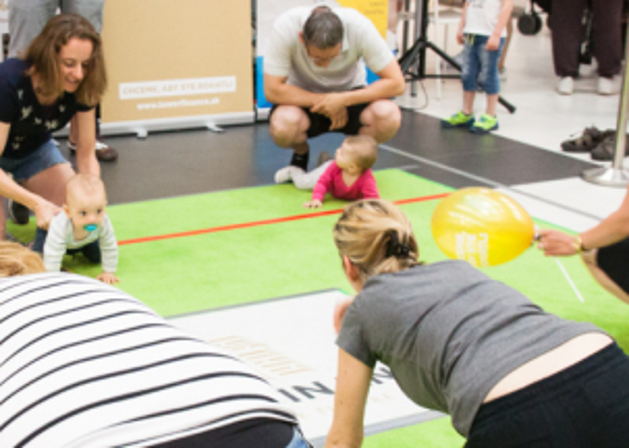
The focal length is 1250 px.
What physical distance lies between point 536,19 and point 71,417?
32.1ft

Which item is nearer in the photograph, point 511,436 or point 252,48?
point 511,436

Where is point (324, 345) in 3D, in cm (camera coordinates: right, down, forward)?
(3, 41, 419)

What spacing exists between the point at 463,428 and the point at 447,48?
7.73m

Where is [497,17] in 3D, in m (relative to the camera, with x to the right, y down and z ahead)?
(1.03, -1.18, 7.27)

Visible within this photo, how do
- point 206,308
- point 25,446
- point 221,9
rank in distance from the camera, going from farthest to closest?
point 221,9
point 206,308
point 25,446

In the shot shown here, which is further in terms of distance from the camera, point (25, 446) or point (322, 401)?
point (322, 401)

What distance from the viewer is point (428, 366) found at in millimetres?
2562

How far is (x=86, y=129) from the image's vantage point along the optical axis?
4.94 meters

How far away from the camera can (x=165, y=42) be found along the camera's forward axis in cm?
715

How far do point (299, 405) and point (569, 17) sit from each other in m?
5.62

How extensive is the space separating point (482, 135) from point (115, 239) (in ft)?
9.91

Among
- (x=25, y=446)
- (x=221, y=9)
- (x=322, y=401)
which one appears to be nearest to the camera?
(x=25, y=446)

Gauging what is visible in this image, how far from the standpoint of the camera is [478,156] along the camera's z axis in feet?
22.5

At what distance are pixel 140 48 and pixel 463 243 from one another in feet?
11.3

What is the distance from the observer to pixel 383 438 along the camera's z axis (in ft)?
11.8

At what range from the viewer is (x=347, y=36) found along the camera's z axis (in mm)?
5906

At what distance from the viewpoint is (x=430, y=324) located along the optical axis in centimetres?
256

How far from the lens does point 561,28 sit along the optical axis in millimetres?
8735

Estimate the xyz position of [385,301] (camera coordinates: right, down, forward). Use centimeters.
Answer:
(14, 16, 261)

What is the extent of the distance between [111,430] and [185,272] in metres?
3.44

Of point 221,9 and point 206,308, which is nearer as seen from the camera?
point 206,308

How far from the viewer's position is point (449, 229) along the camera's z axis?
13.8 ft
